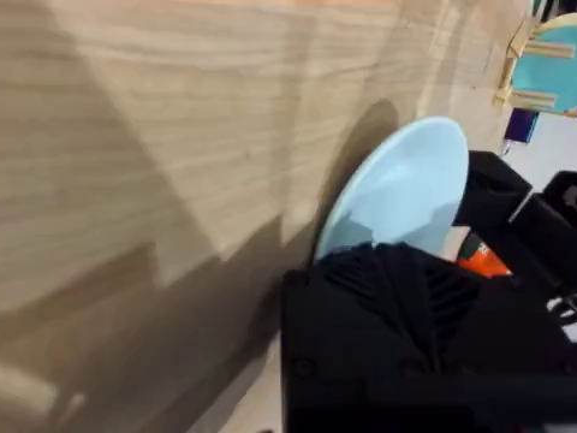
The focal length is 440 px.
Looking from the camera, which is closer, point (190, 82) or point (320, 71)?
point (190, 82)

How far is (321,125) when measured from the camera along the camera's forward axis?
15.3cm

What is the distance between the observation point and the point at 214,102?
0.099 meters

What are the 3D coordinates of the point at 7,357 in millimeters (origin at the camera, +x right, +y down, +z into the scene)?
(-48, 24, 72)

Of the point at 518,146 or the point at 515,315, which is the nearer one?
the point at 515,315

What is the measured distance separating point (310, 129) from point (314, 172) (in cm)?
2.0

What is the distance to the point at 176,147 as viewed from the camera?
9.3 centimetres

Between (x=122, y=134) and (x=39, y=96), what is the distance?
0.055 ft

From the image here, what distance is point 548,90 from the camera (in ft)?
2.022

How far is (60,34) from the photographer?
64 mm

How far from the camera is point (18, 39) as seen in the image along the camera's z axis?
0.059 meters

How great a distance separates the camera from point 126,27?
7.3 centimetres

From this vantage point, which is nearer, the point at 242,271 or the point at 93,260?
the point at 93,260

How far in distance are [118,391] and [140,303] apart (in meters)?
0.022

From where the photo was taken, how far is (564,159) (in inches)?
95.89

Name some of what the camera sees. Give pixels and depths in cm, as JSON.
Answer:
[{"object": "teal plate", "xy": [563, 72], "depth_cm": 59.7}, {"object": "dish rack", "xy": [548, 49], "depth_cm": 57.6}, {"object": "blue plate", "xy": [403, 191], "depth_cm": 20.2}]

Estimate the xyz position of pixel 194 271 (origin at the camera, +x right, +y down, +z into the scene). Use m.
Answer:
(-0.024, 0.014, 0.112)

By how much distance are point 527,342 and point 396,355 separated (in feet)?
0.137
